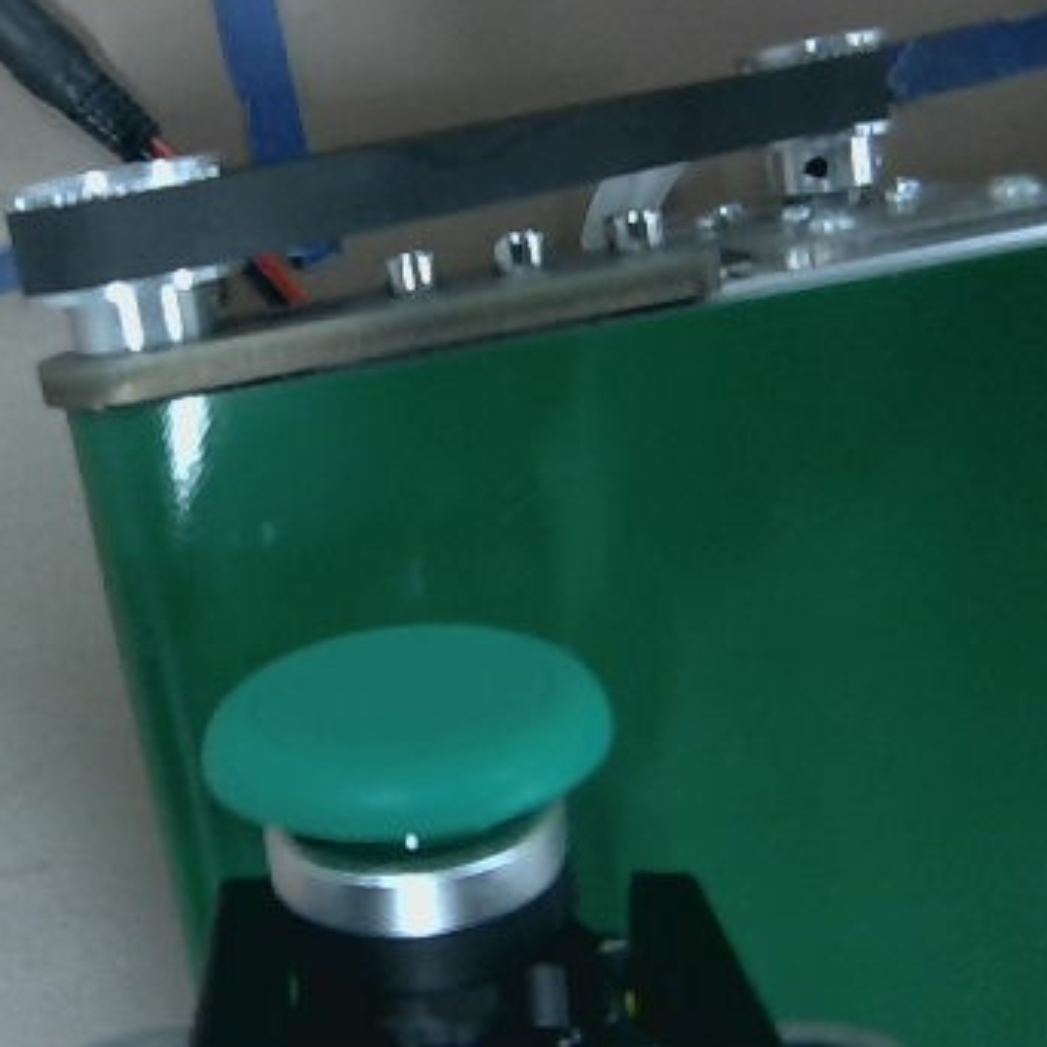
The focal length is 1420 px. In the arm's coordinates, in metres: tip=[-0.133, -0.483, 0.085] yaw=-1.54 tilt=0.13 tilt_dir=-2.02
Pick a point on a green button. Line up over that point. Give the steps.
Green button: at (386, 737)
Where the gripper would land: (454, 961)
Offset right in the picture ≈ -0.009 m
Offset up in the picture ≈ 0.032 m
Picture right, in the arm's axes = (cos(yaw), sin(yaw)) = (cos(-1.54), sin(-1.54)) = (0.031, -1.000)
Picture up, in the arm's axes = (-sin(yaw), cos(yaw)) = (1.000, 0.031)
Move = offset right × picture right + offset up × picture up = -0.009 × (0.031, -1.000) + 0.032 × (1.000, 0.031) = (0.032, 0.010) m
Target = tip + move = (-0.133, -0.483) + (0.032, 0.010) = (-0.101, -0.473) m
Distance to move = √(0.032² + 0.010²) = 0.034 m
Lined up to begin with (within 0.02 m)? 0.034 ≥ 0.02, so no
